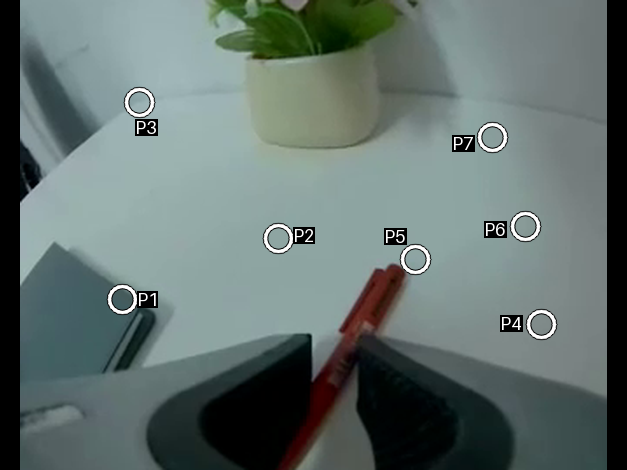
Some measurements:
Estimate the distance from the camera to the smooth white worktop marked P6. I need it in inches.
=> Roughly 5.7 inches
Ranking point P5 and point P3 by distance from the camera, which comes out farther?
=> Point P3
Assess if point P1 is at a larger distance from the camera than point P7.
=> No
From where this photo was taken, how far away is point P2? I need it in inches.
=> Roughly 6.8 inches
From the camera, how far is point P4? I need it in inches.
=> Roughly 4.3 inches
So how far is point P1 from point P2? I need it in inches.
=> Roughly 4.1 inches
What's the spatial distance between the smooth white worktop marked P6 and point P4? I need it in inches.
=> Roughly 2.7 inches
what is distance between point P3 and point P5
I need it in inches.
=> Roughly 23.0 inches
